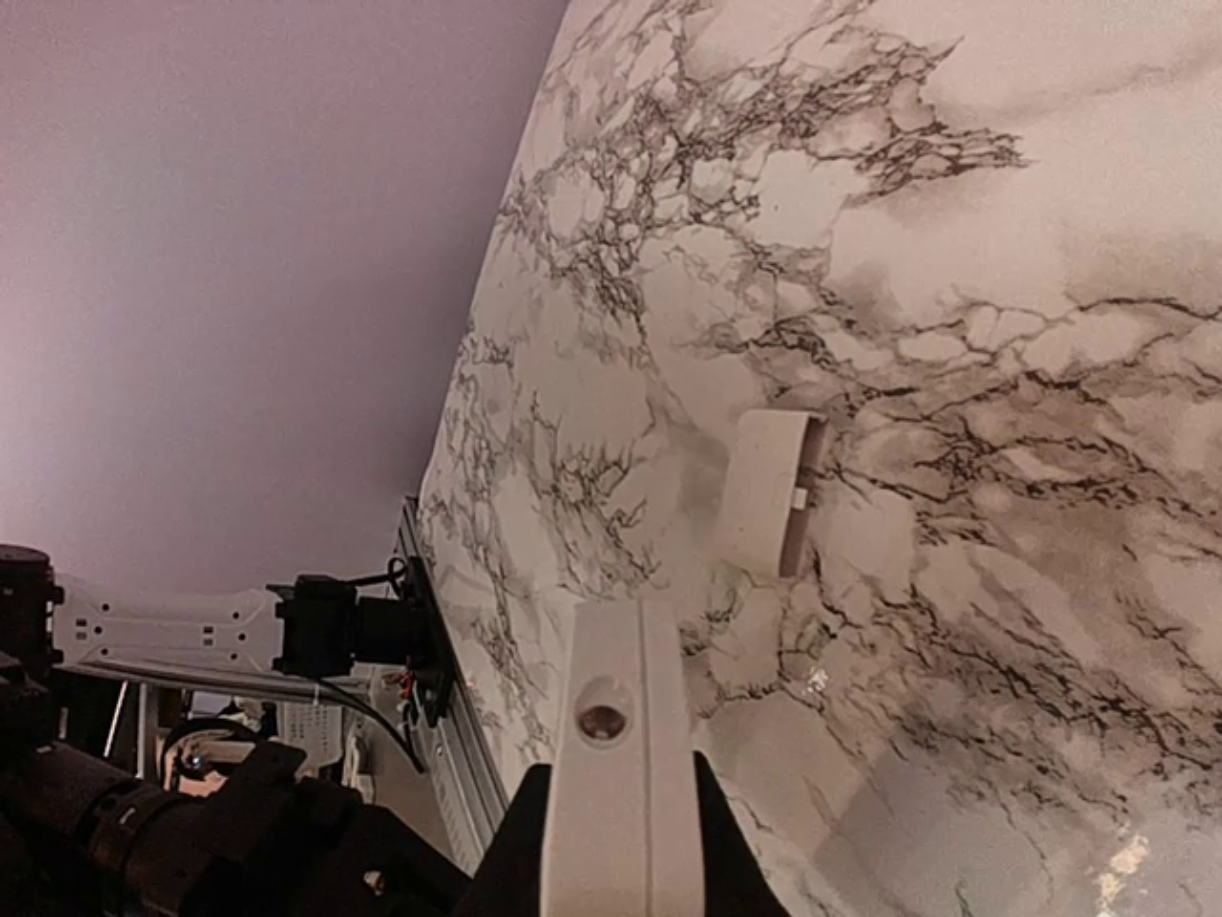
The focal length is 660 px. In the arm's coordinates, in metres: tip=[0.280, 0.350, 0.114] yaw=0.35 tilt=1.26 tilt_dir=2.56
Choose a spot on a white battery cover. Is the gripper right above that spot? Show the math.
White battery cover: at (770, 491)
Spot straight below the gripper: (964, 731)
Error right in the image ≈ -0.052 m
Error up in the image ≈ 0.081 m
Image right, in the arm's axes = (cos(yaw), sin(yaw)) = (cos(0.35), sin(0.35)) = (0.939, 0.343)
Image up, in the arm's axes = (-sin(yaw), cos(yaw)) = (-0.343, 0.939)
Move = error right × image right + error up × image up = -0.052 × (0.939, 0.343) + 0.081 × (-0.343, 0.939) = (-0.077, 0.058) m
New position = tip + move = (0.280, 0.350) + (-0.077, 0.058) = (0.203, 0.408) m
Distance to move = √((-0.077)² + 0.058²) = 0.096 m
Lined up (within 0.02 m)? 0.096 ≥ 0.02, so no
